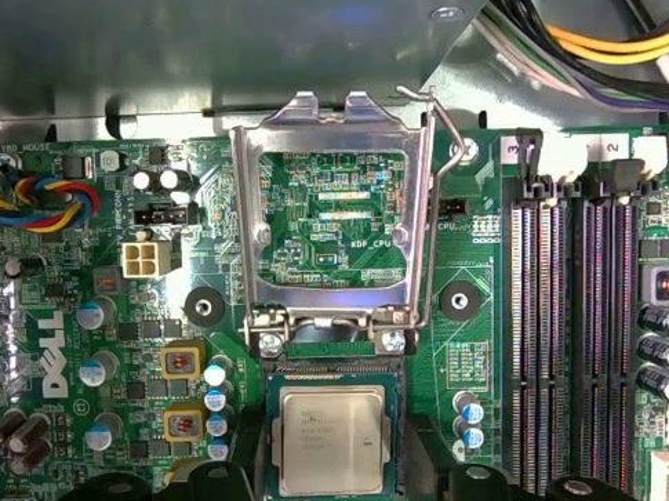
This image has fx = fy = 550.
**What depth does the camera see the cpu located at x=331, y=439 at?**
155 mm

**Which is closer to the camera if you compare the green motherboard located at x=486, y=373 and the surface at x=22, y=100?**
The surface at x=22, y=100

**how far the cpu located at x=331, y=439 from the green motherboard located at x=486, y=373**
50 mm

**Would you say the surface at x=399, y=363 lies more than 92 mm from where the camera is? (yes/no)**
Yes

**Report the depth value at the surface at x=403, y=334.**
159 mm

**Work out how far the surface at x=380, y=483 is from the camera's viewpoint.**
158 mm

